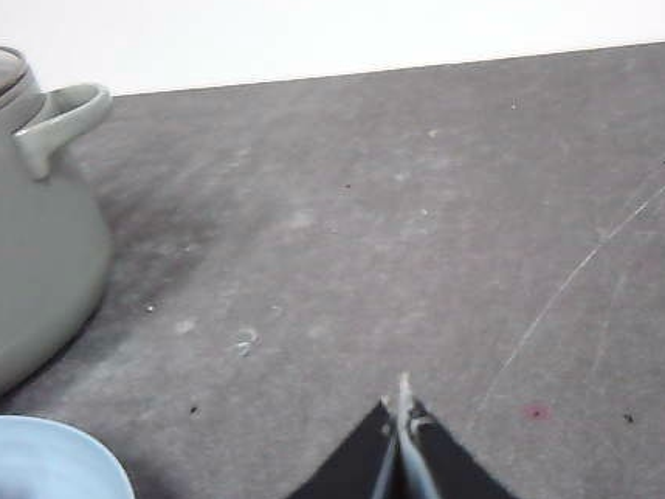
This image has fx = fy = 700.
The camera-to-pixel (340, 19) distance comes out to 740 mm.
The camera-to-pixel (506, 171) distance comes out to 493 mm.
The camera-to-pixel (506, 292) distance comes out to 366 mm.
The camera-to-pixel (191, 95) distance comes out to 802 mm.
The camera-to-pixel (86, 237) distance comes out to 385 mm.
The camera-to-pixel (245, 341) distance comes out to 374 mm.
